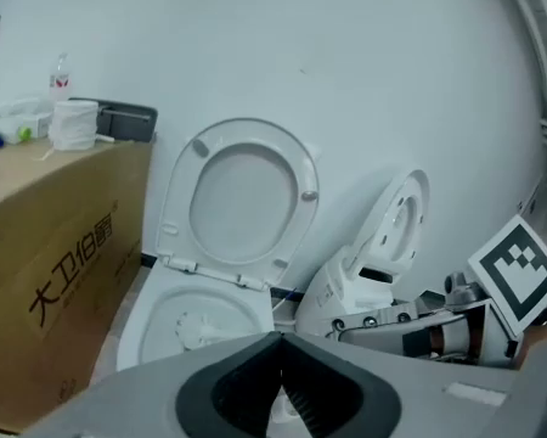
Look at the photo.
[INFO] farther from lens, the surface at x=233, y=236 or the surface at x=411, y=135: surface at x=411, y=135
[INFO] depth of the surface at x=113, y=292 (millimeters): 518
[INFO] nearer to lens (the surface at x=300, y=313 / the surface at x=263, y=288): surface at x=263, y=288
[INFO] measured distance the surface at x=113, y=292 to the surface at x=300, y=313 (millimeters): 859
